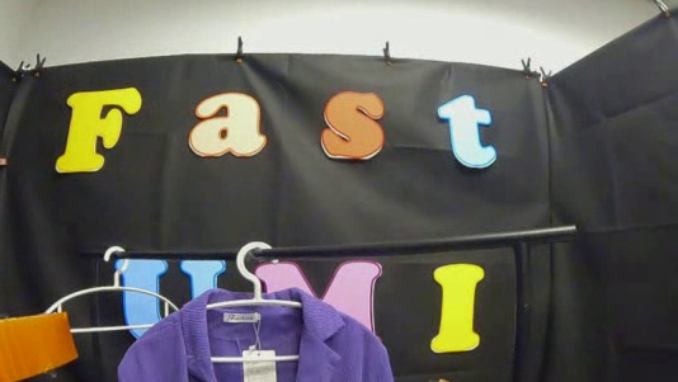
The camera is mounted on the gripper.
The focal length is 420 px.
Please compare point 366,353 and point 615,42 and say which is nearer to the camera. Point 366,353
What's the z-distance of point 227,312 from the camera, in metres? Round it. ~0.53 m
which one is more distant point 329,75 or point 545,6 Point 545,6
what depth is point 92,210 at
Answer in metres. Round it. ~1.01 m
the depth at point 376,171, in metres? Round it. ~1.17 m
Distance, point 227,312 to point 615,42, in metres? Round it. ~1.49 m
Determine the distance from point 329,75 to point 376,171. Answer in metres. Round it. ~0.39 m
